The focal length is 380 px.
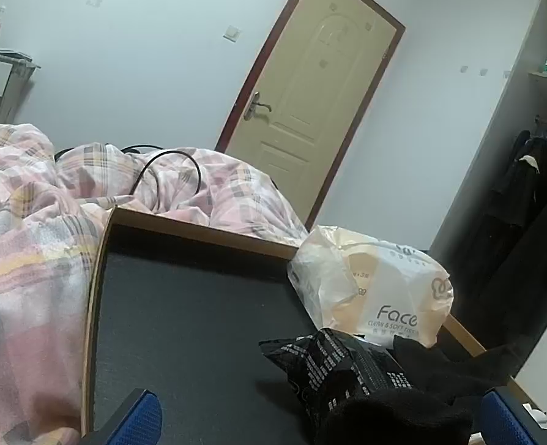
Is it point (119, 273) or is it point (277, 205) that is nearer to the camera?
point (119, 273)

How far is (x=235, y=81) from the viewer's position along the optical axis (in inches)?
83.02

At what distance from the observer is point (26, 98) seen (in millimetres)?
1581

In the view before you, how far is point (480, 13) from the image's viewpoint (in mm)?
1926

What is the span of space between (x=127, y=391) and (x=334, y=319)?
15.8 centimetres

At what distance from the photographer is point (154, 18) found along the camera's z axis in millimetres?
1750

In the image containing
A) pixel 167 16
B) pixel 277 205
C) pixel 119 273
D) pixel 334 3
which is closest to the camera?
pixel 119 273

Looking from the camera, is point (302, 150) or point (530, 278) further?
point (302, 150)

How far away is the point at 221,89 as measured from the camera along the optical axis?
2.10 m

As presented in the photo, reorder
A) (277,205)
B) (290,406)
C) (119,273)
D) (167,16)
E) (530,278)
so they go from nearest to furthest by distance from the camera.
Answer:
(290,406) < (119,273) < (277,205) < (530,278) < (167,16)

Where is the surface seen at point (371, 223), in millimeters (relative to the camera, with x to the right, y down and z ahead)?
(608, 2, 2312)

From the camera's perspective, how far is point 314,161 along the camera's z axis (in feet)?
8.45

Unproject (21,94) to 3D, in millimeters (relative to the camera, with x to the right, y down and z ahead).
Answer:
(-1307, -703, 1558)

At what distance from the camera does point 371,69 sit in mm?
2457

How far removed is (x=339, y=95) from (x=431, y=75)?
626mm

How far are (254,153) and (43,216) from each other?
87.10 inches

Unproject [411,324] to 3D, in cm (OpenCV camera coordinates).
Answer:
(11.0, 8.1, 28.0)

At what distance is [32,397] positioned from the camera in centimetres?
11.6

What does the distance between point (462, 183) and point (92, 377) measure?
1.26m

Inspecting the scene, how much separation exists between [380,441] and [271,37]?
229.9 cm

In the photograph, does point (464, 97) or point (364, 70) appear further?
point (364, 70)

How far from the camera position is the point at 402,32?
2.43 meters

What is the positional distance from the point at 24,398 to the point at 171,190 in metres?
0.47
